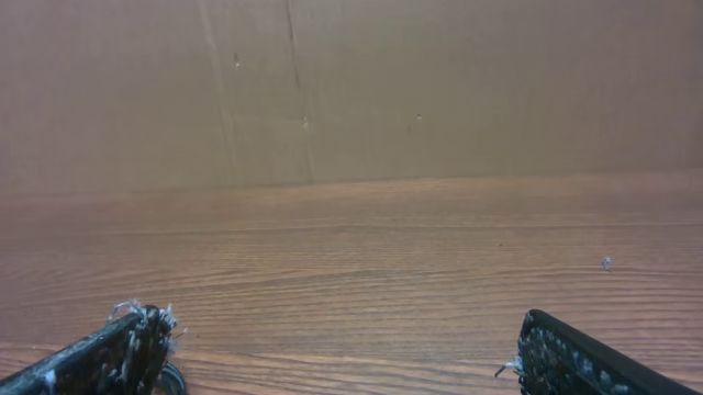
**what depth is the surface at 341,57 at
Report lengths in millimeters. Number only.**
551

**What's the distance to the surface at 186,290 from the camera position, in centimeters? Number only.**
41.0

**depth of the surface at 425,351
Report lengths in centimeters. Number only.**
29.9

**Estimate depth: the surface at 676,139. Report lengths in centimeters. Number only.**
52.8

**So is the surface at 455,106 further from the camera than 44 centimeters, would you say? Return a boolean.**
true

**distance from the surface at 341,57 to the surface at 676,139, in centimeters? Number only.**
51.9

